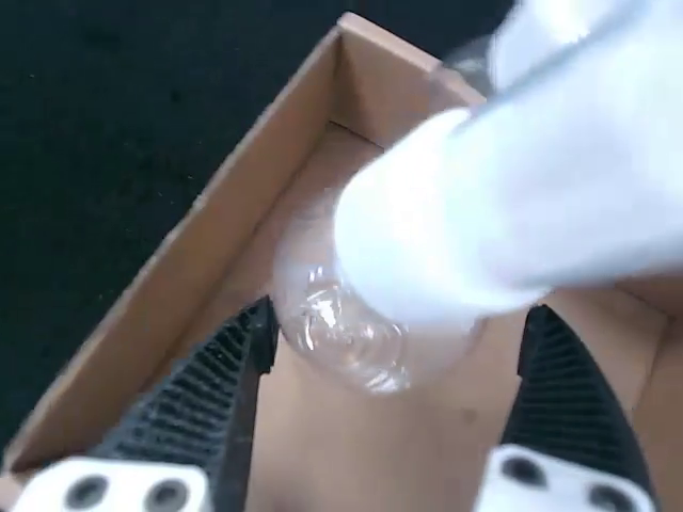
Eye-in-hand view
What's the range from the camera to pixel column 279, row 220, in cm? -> 19.1 centimeters, roughly.
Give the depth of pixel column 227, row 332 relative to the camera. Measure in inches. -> It's roughly 4.5 inches from the lens.
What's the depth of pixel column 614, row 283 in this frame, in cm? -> The camera is 18.7 centimeters from pixel column 614, row 283.
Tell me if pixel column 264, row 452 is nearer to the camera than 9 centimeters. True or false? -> False.
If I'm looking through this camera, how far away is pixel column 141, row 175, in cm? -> 19.3 centimeters or so.
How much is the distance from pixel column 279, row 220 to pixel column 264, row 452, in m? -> I'd say 0.085 meters.
